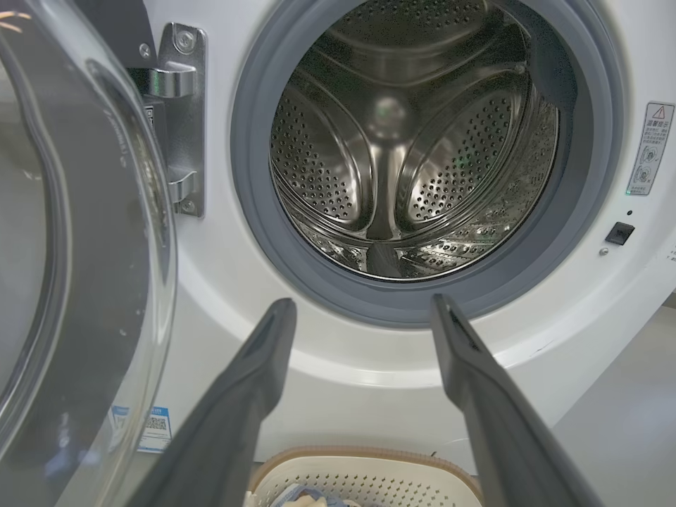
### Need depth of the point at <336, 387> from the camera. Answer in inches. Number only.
15.6

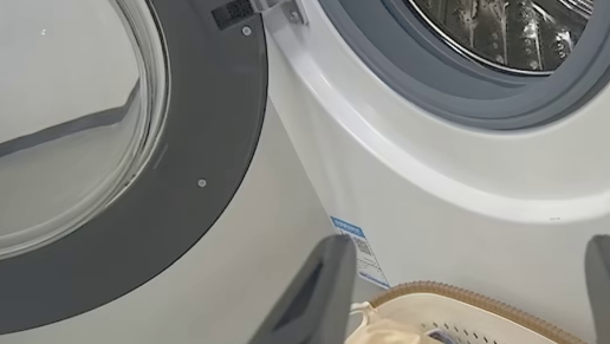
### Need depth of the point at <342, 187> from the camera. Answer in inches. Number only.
26.0

